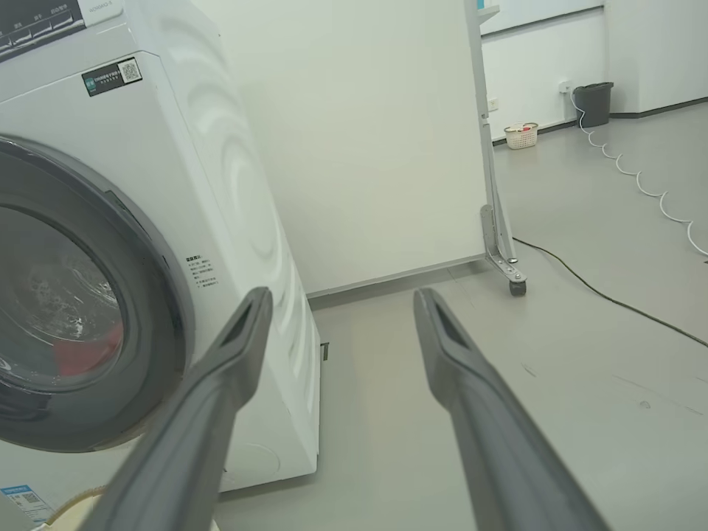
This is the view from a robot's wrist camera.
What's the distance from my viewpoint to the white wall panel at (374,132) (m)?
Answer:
0.928
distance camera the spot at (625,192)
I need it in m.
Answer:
1.353
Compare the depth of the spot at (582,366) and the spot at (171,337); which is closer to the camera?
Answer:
spot at (171,337)
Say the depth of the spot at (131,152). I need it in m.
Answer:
0.388
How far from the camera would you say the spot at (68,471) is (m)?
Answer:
0.554
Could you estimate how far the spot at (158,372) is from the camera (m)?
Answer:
0.459
